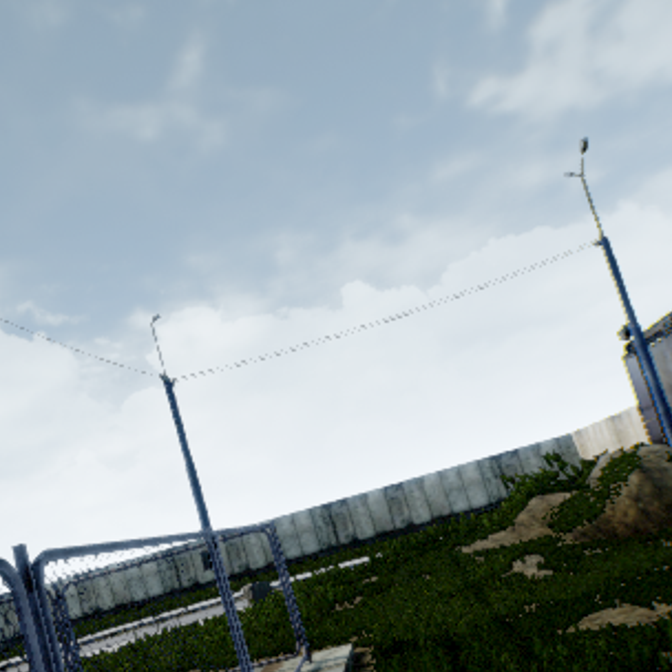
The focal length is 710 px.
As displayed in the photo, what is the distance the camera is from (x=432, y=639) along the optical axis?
9.56m

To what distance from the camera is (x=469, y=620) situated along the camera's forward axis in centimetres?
989

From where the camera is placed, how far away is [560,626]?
8550 mm

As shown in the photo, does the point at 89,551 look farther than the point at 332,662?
No

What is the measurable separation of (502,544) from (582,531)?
1.69 meters

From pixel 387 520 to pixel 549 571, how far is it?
3339 cm

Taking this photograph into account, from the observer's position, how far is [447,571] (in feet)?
46.0

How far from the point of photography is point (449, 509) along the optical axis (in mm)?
44093

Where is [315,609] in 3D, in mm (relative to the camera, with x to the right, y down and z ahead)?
(-410, 5608, 13660)

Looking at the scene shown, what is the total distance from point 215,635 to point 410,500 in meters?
33.1

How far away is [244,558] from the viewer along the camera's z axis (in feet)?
145

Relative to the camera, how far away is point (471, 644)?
849 cm

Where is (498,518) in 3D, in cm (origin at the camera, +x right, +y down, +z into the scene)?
(382, 444, 1673)

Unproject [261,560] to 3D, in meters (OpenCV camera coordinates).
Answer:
(-4.82, 14.87, 44.18)

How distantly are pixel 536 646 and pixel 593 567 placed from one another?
438 cm

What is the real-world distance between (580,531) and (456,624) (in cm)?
648

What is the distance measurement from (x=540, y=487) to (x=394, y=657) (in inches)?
323

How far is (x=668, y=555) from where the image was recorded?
35.9 feet

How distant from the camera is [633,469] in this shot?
16.0 metres
